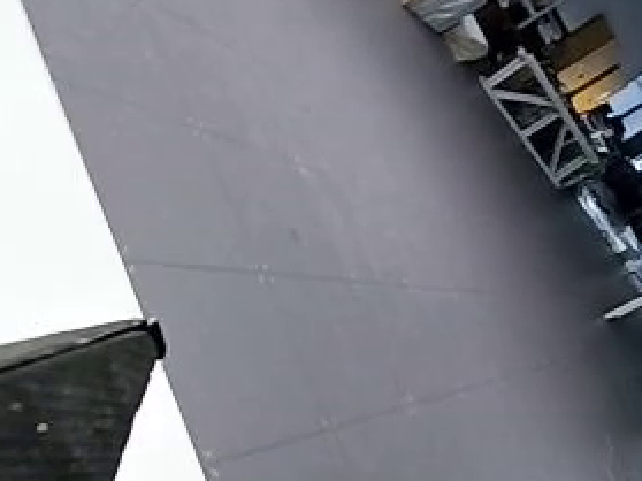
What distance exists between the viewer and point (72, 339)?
89 millimetres

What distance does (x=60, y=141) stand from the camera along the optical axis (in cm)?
57.8

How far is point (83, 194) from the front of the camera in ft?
1.84

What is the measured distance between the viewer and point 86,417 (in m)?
0.09

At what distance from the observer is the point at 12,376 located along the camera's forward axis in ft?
0.25

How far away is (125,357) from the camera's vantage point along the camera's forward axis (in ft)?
0.32

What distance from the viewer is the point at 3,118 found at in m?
0.55
